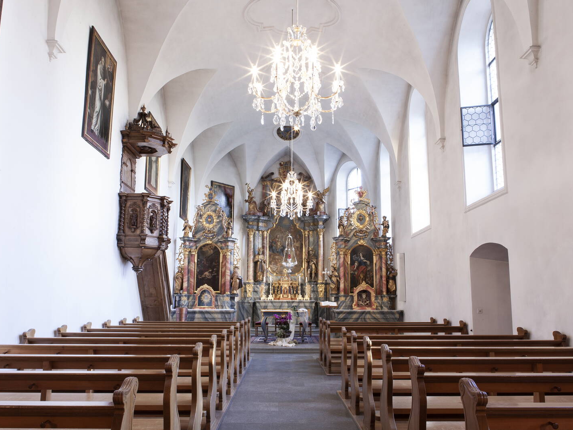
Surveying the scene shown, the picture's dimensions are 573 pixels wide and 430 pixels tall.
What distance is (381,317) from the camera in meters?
14.2

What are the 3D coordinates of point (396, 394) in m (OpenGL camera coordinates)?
(1.13, -1.84, -4.75)

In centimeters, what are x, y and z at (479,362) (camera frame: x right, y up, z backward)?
(173, -132, -415)

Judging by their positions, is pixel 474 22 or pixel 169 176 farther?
pixel 169 176

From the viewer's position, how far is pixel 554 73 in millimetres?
6339

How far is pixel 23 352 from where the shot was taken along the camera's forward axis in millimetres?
4870

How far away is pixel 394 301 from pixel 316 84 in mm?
9228

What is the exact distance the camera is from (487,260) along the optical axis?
9114 millimetres

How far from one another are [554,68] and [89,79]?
7243mm

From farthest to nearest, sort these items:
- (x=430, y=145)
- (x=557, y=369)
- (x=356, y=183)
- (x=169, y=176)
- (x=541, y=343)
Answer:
(x=356, y=183), (x=169, y=176), (x=430, y=145), (x=541, y=343), (x=557, y=369)

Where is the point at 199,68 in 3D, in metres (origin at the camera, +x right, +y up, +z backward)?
(-2.24, 3.76, -11.99)

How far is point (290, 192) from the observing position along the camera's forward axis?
1457 cm

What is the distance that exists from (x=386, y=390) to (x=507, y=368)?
43.9 inches

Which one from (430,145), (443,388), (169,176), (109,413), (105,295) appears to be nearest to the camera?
(109,413)

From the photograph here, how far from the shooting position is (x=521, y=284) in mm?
7316

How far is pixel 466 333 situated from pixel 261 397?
178 inches

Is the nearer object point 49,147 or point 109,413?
point 109,413

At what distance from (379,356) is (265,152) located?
14.5m

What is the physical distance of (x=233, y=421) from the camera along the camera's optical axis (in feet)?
17.5

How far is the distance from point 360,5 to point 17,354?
9.03m

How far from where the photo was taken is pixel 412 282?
43.1 feet

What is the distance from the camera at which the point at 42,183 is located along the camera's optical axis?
6.42 metres

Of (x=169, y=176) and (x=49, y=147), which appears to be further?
(x=169, y=176)
